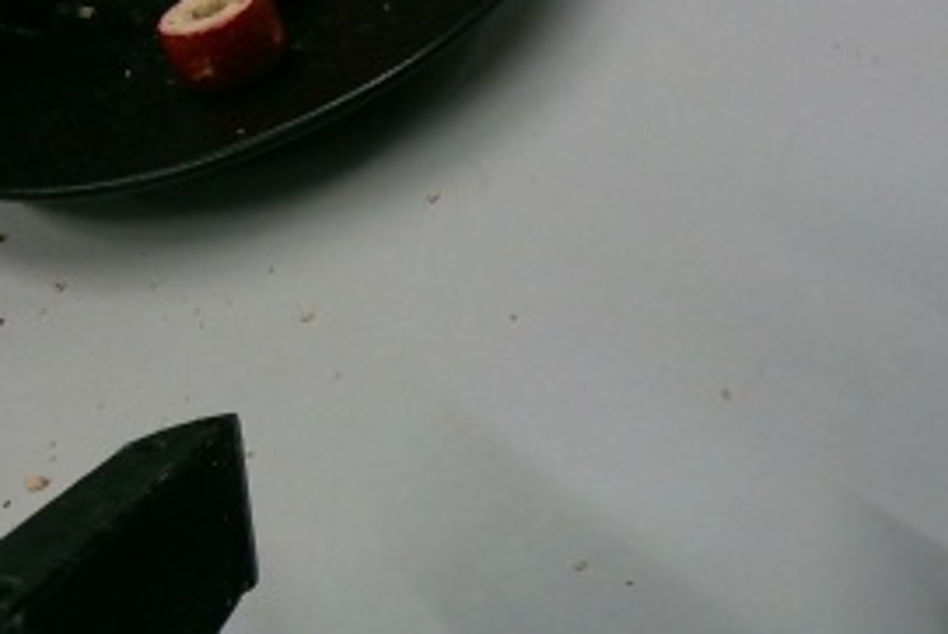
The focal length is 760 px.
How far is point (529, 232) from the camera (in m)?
0.160
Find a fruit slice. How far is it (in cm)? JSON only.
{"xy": [222, 40], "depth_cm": 17.9}
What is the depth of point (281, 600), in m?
0.125
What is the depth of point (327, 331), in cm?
15.6
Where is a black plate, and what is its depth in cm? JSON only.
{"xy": [54, 113], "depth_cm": 20.0}
